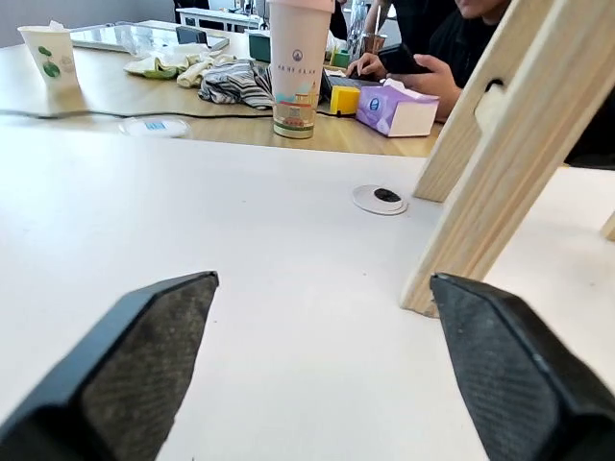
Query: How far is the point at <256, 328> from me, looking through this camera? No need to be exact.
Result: 170 mm or so.
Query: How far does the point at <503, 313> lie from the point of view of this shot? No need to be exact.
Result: Somewhere near 64 mm.
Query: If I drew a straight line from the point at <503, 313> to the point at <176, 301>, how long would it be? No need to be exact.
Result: About 77 mm.
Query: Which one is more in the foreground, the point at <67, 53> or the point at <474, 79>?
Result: The nearer one is the point at <474, 79>.
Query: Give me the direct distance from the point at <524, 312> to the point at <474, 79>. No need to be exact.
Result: I'd say 269 mm.
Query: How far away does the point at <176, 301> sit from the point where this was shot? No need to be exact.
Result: Approximately 74 mm.
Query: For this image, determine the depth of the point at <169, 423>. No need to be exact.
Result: About 70 mm.
